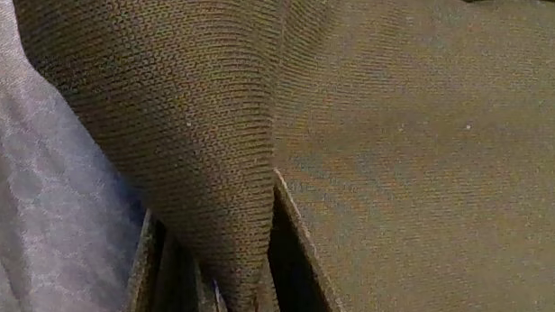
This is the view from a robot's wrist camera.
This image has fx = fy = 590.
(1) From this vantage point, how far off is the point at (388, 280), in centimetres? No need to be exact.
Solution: Estimated at 17 centimetres.
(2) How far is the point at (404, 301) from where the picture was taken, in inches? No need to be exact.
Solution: About 7 inches from the camera.
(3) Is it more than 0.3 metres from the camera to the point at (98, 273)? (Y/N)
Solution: N
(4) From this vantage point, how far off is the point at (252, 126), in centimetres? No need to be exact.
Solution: Around 9 centimetres.
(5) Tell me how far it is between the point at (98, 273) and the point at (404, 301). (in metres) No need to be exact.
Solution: It comes to 0.08 metres.
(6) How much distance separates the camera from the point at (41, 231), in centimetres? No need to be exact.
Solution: Looks like 13 centimetres.
